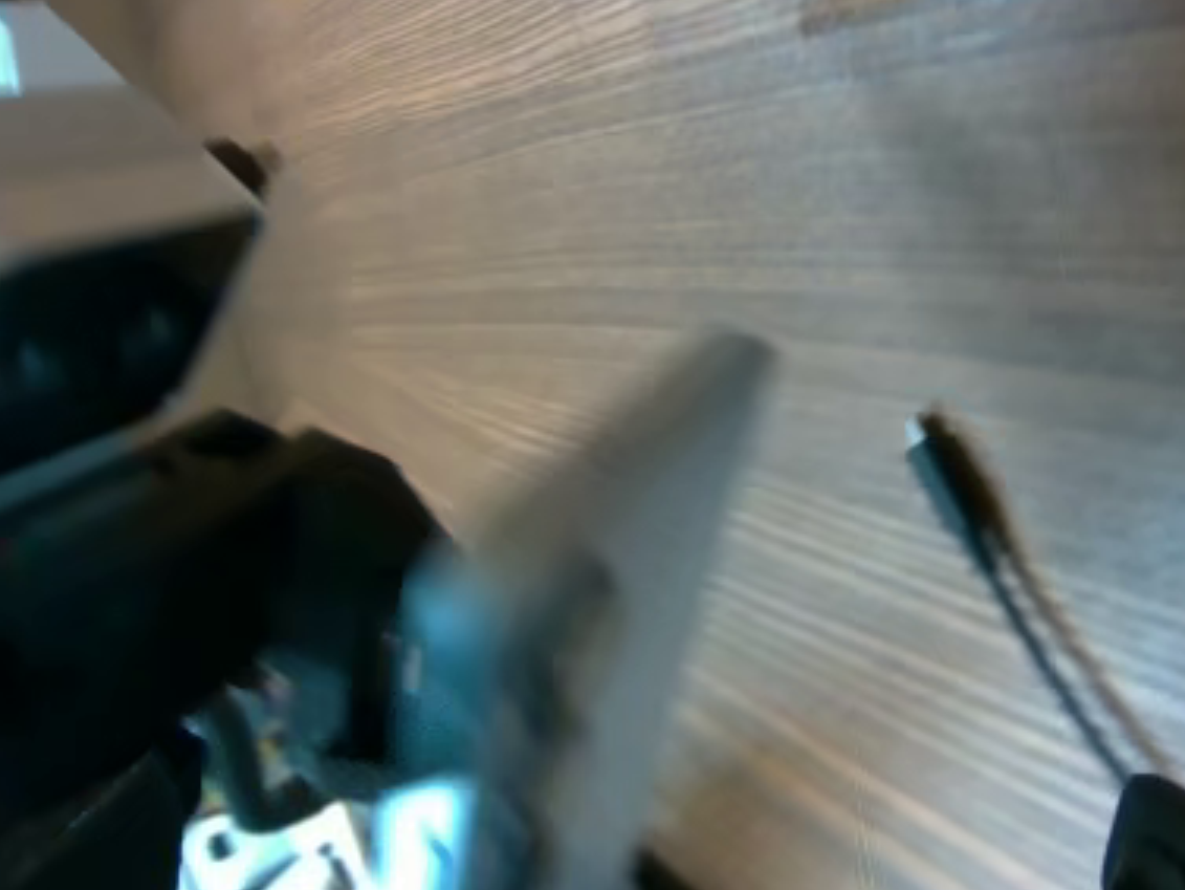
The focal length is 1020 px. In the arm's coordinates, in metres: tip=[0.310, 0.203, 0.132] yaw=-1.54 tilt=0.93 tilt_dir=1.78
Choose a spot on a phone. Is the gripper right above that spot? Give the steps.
Phone: pixel (595, 624)
Spot straight below the gripper: (641, 821)
Gap right in the picture: about -0.014 m
Gap up in the picture: about 0.011 m
Picture right, in the arm's axes = (cos(yaw), sin(yaw)) = (cos(-1.54), sin(-1.54)) = (0.031, -1.000)
Picture up, in the arm's axes = (-sin(yaw), cos(yaw)) = (1.000, 0.031)
Move = gap right * picture right + gap up * picture up = -0.014 * (0.031, -1.000) + 0.011 * (1.000, 0.031) = (0.011, 0.014) m
Target = tip + move = (0.310, 0.203) + (0.011, 0.014) = (0.321, 0.217) m
Length of the move = sqrt(0.011^2 + 0.014^2) = 0.018 m
Lined up (within 0.02 m)? 0.018 < 0.02, so yes
